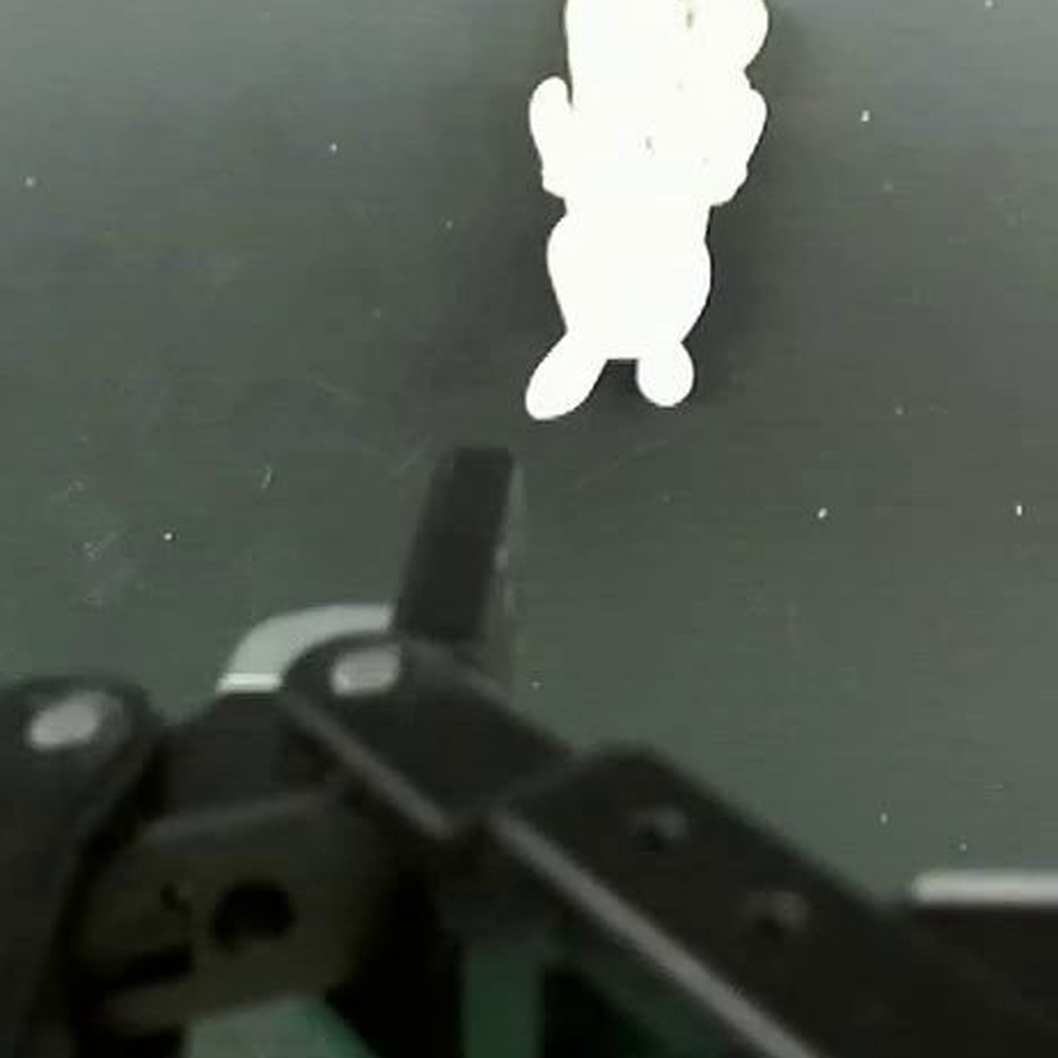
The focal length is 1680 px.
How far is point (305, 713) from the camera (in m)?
0.11
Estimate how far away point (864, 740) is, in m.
0.42
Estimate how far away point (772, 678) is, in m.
0.41
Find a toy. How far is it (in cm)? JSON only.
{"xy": [640, 184], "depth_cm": 33.5}
